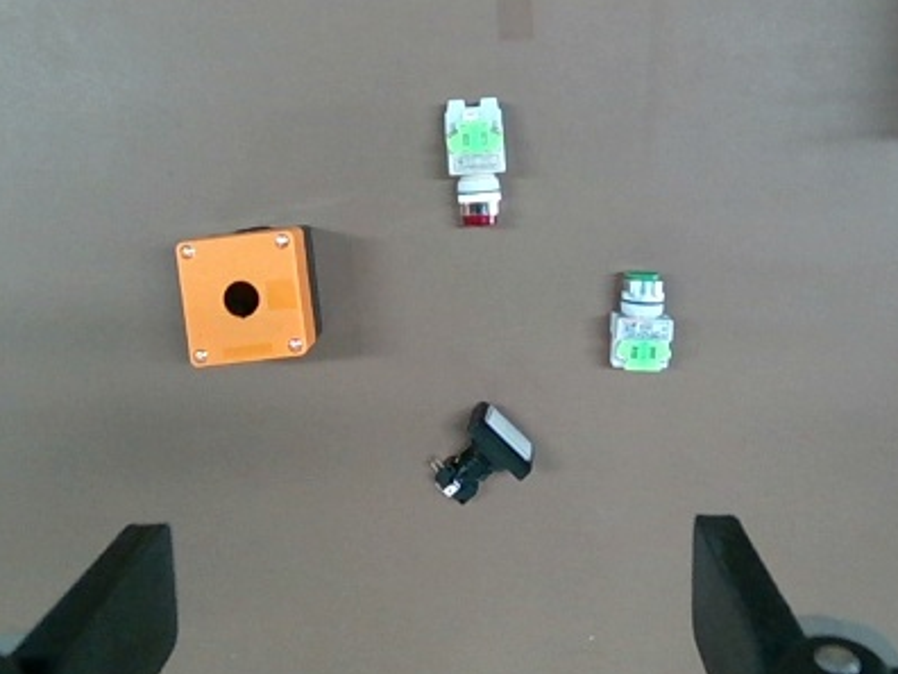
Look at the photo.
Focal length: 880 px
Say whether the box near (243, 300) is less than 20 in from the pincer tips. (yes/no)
yes
